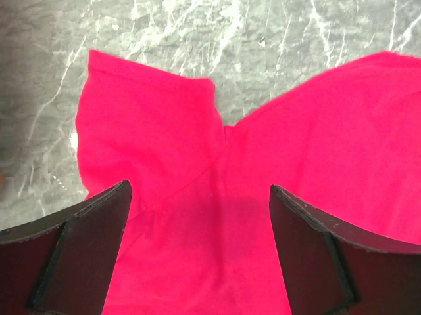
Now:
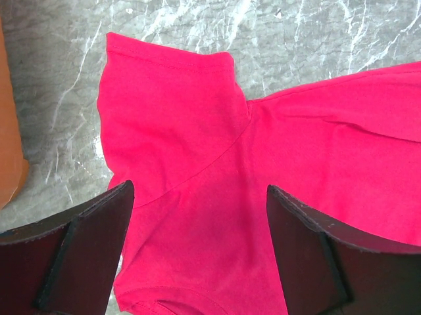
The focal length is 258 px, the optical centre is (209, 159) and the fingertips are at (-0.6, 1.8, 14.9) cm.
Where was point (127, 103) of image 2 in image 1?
[106, 121]
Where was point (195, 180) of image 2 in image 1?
[169, 200]
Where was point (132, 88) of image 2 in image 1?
[113, 107]
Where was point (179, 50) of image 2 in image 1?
[162, 72]
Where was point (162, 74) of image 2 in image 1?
[144, 94]
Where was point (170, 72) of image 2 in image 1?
[151, 93]
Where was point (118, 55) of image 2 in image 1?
[100, 73]
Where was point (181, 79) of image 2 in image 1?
[162, 100]
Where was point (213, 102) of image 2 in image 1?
[192, 125]
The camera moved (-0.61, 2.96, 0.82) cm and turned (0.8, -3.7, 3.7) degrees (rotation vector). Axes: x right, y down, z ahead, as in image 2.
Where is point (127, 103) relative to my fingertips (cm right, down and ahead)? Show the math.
In image 1: (106, 121)
Lens distortion: small
Corrected for the turn = (106, 121) rotated by (-0.8, 3.7, -3.7) degrees = (123, 132)
Shift in y = 132 − 103 = 29 px
Pixels from centre = 132 − 159 = -27 px
Depth = (focal length × move down − pixels from centre × move ahead) / shift = (258 × 2.96 − (-27) × 0.82) / 29 = (763.68 − (-22.14)) / 29 = 785.82 / 29 = 27.1 cm
Right of the camera = (x − centre x) × depth / focal length = (127 − 209) × 27.1 / 258 = -8.6 cm
Down from the camera = (y − centre y) × depth / focal length = (103 − 159) × 27.1 / 258 = -5.9 cm
From the fingertips = (right, down, depth) − fingertips = (-8.6, -5.9, 27.1) − (-0.6, 1.8, 14.9) = (-8.0, -7.7, 12.2) cm
Between the fingers? no
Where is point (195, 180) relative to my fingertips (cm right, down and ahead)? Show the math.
In image 1: (169, 200)
Lens distortion: small
Corrected for the turn = (169, 200) rotated by (-0.8, 3.7, -3.7) degrees = (189, 205)
Shift in y = 205 − 180 = 25 px
Pixels from centre = 205 − 159 = 46 px
Depth = (focal length × move down − pixels from centre × move ahead) / shift = (258 × 2.96 − 46 × 0.82) / 25 = (763.68 − 37.72) / 25 = 725.96 / 25 = 29.0 cm
Right of the camera = (x − centre x) × depth / focal length = (195 − 209) × 29.0 / 258 = -1.6 cm
Down from the camera = (y − centre y) × depth / focal length = (180 − 159) × 29.0 / 258 = 2.4 cm
From the fingertips = (right, down, depth) − fingertips = (-1.6, 2.4, 29.0) − (-0.6, 1.8, 14.9) = (-1.0, 0.6, 14.1) cm
Between the fingers? no
